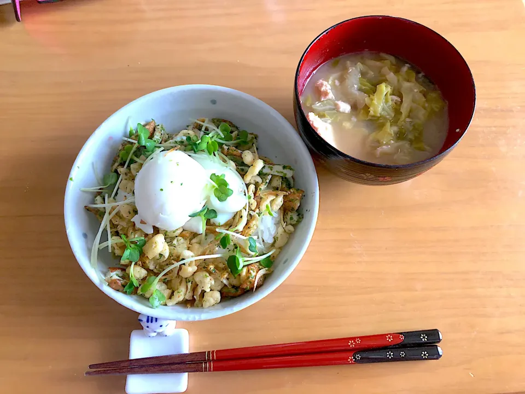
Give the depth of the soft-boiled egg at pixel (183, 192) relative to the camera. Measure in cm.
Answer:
32.7 centimeters
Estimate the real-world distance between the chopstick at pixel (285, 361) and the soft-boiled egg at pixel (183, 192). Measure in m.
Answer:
0.120 meters
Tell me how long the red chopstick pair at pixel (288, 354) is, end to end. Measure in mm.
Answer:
216 millimeters
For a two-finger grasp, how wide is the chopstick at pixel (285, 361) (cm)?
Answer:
0.7 centimeters
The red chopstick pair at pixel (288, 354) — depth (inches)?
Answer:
13.5 inches
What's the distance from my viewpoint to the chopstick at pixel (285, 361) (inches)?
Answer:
13.4 inches
